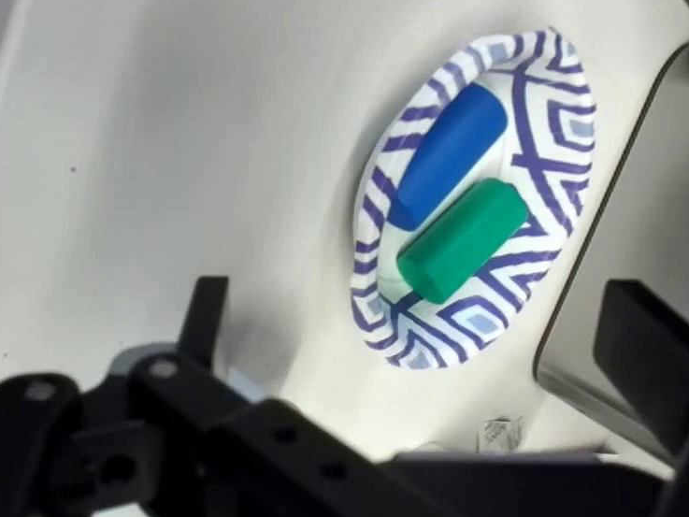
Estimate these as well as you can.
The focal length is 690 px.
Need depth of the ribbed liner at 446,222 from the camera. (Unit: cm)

no ribbed liner in this image

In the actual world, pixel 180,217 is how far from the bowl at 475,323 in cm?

18.9 cm

